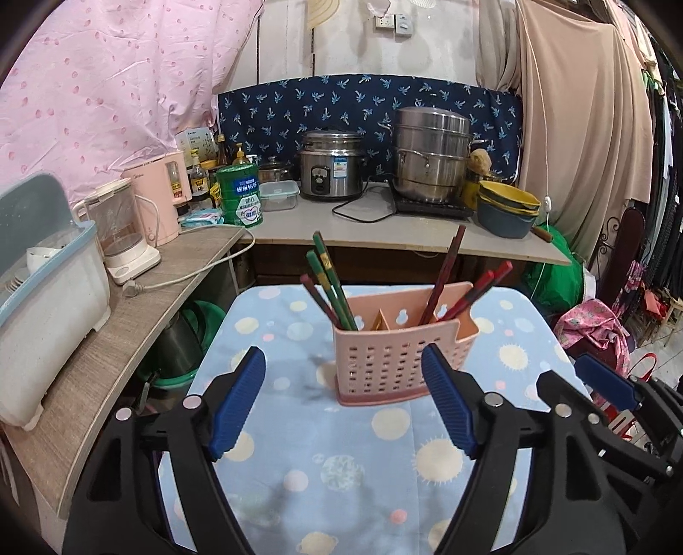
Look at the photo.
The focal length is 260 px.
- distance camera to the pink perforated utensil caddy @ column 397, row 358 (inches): 11.1
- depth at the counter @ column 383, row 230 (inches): 29.2
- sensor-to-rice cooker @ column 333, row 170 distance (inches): 34.2
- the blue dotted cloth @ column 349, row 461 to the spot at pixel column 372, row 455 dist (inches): 1.2
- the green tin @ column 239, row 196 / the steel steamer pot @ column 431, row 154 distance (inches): 23.5
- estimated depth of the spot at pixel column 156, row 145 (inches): 26.7
